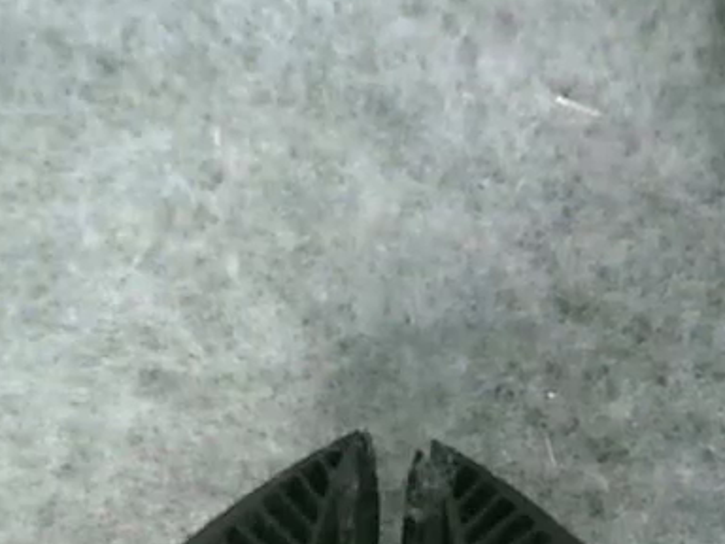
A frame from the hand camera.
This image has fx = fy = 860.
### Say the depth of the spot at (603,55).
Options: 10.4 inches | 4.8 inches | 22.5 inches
4.8 inches

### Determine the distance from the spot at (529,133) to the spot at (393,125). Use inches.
0.8 inches.

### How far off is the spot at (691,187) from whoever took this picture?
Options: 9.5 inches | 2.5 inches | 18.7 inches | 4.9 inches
4.9 inches

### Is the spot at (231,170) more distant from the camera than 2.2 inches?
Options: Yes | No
Yes

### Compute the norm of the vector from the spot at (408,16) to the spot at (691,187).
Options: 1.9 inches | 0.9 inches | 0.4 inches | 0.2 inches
1.9 inches

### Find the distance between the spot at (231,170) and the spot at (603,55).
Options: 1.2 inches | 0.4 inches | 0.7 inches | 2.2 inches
2.2 inches

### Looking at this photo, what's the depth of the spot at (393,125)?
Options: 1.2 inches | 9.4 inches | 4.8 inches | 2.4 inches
4.8 inches

